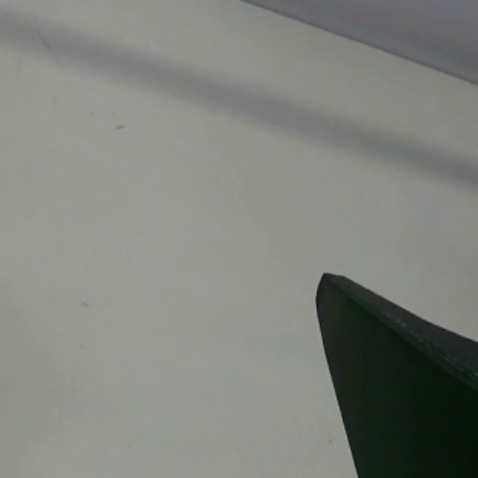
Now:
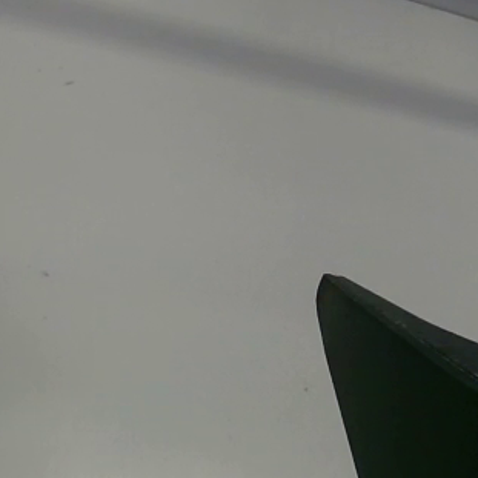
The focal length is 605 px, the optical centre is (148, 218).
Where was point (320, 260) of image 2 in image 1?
hidden
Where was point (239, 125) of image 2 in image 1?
[276, 178]
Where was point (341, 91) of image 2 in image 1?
[377, 153]
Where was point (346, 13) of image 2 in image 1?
[385, 80]
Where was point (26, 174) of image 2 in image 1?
[73, 208]
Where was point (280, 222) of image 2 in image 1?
[312, 273]
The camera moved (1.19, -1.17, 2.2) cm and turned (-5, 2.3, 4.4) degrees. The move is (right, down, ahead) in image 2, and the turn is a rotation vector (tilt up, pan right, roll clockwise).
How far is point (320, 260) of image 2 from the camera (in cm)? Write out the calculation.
Same point in image 1: hidden, so can't triangulate
Depth ≈ 51.4 cm
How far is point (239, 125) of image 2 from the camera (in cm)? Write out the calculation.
Same point in image 1: (276, 178)
Lens distortion: small
Corrected for the turn = (276, 178) rotated by (5, -2.3, -4.4) degrees = (247, 116)
Disparity in y = 116 - 125 = -9 px, too small to triangulate
Depth ≈ 56.3 cm
